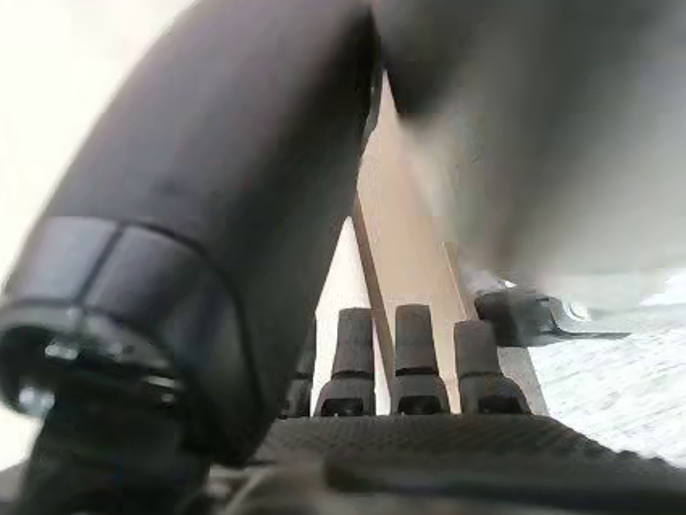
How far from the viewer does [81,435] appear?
5.3 cm

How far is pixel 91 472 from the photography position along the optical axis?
0.051m

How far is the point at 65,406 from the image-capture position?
5.5 cm

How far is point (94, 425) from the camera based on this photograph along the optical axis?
0.053 meters

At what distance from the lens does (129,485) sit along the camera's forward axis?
2.00 inches
